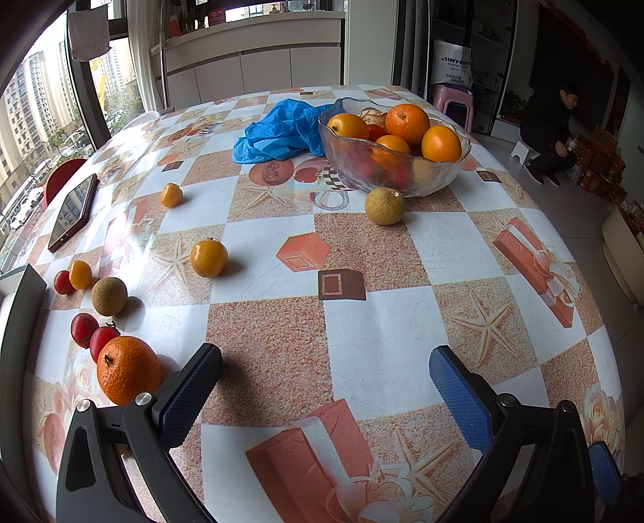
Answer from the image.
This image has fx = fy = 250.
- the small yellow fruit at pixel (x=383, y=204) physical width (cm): 2.7
